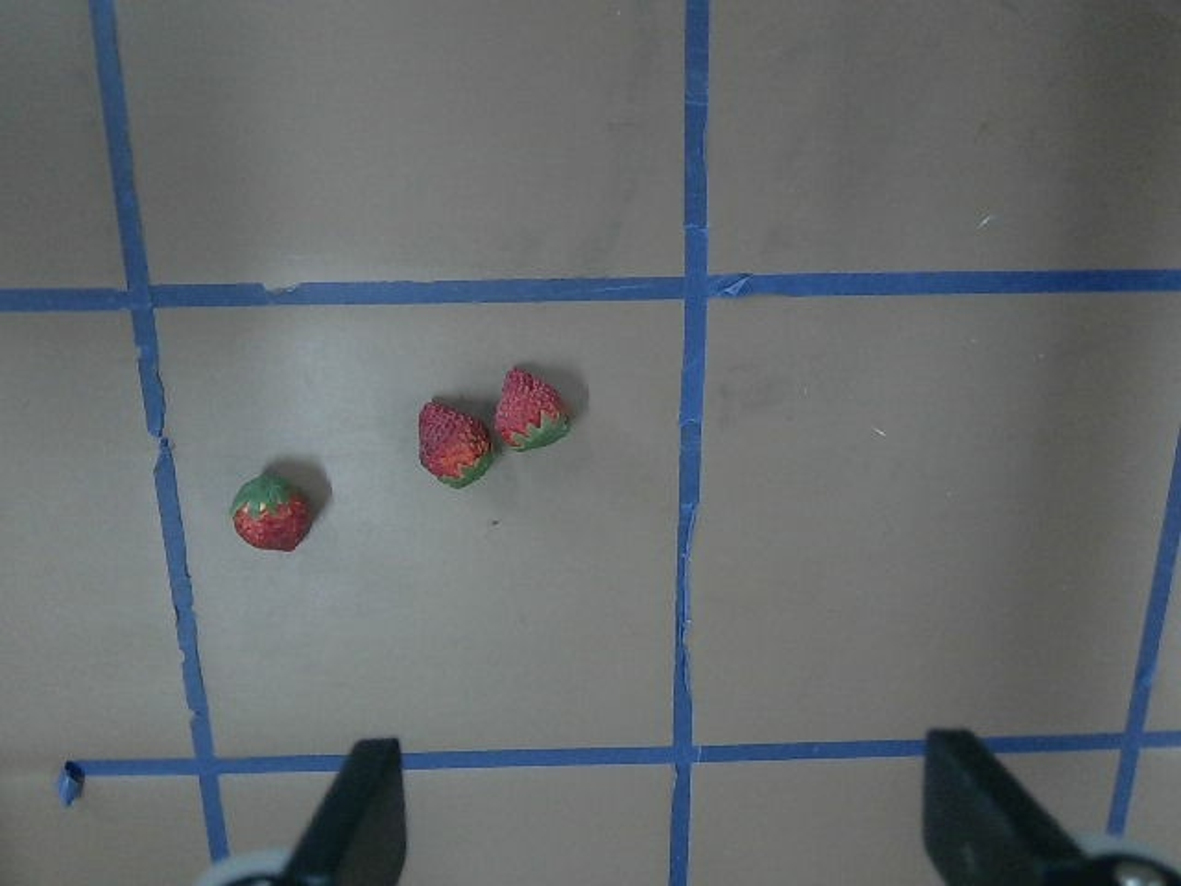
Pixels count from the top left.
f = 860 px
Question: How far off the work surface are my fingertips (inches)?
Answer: About 9.5 inches

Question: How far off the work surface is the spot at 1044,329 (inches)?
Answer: About 0.0 inches

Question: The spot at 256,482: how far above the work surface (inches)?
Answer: About 0.6 inches

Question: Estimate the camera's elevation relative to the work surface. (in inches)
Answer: About 15.0 inches

